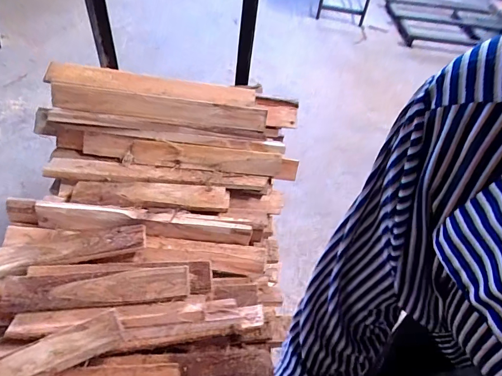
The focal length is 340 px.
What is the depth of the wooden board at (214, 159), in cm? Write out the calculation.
Edge pixels: (131, 150), (297, 168)
Physical span ≈ 38.3 cm
Apparent span = sqrt((297 - 131)^2 + (168 - 150)^2) = 167 px
Depth = focal length * physical span / apparent span = 340 * 38.3 / 167 = 78.0 cm
